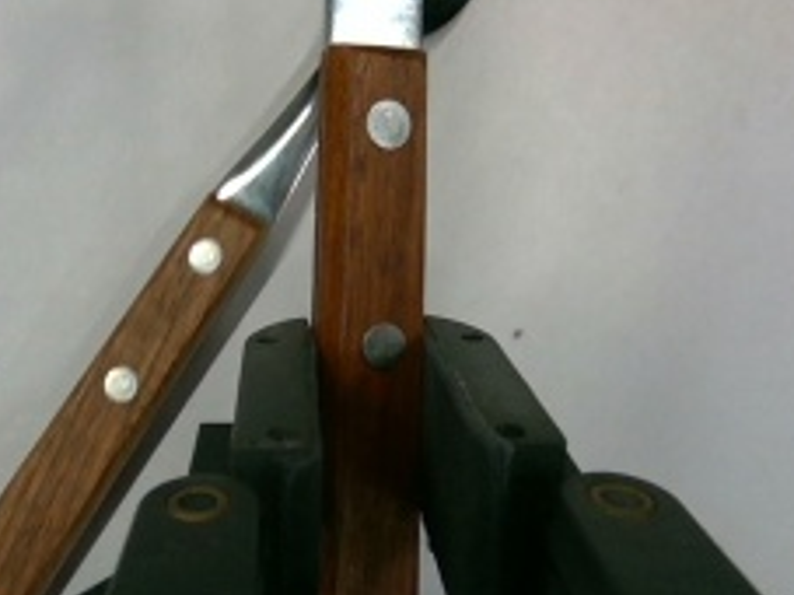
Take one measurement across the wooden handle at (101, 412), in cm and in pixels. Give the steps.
True size ≈ 1.4 cm
Opposite edges: (74, 393), (137, 437)
Apparent size = √((137 − 74)² + (437 − 393)²) = 77 px
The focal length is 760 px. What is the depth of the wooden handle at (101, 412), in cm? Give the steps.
Depth = focal length × true size / apparent size = 760 × 1.4 / 77 = 13.8 cm
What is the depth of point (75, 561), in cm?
13.1
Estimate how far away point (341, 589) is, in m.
0.09
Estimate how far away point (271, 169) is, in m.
0.14
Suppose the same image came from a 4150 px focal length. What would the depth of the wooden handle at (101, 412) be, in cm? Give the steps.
Depth = focal length × true size / apparent size = 4150 × 1.4 / 77 = 75.5 cm
